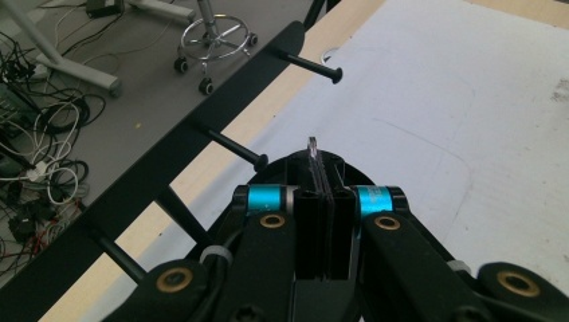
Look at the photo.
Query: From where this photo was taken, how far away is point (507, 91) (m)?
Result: Approximately 0.390 metres
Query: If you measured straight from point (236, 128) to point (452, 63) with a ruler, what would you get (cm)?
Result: Approximately 32.8 centimetres
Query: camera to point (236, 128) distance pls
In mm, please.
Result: Approximately 382 millimetres
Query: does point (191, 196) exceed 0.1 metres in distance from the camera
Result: Yes
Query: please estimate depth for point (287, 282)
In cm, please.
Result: Approximately 5.3 centimetres
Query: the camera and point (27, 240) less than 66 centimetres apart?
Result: No
